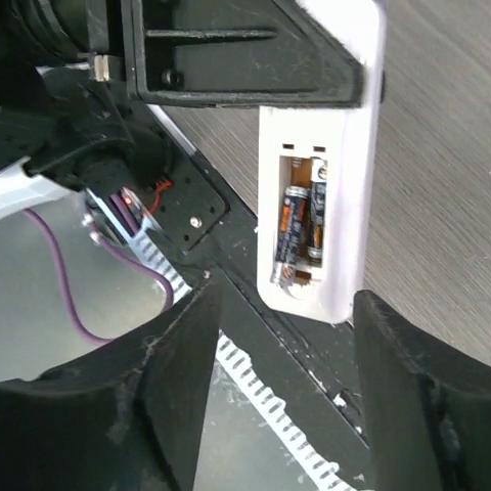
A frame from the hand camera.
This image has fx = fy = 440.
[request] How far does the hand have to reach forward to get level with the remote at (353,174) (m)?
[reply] That'd be 0.049 meters.
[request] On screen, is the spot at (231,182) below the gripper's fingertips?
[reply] No.
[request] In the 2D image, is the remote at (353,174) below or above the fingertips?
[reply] The remote at (353,174) appears above the fingertips in the 2D image.
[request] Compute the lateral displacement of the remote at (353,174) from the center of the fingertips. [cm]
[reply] Roughly 2.6 centimeters right for the remote at (353,174).
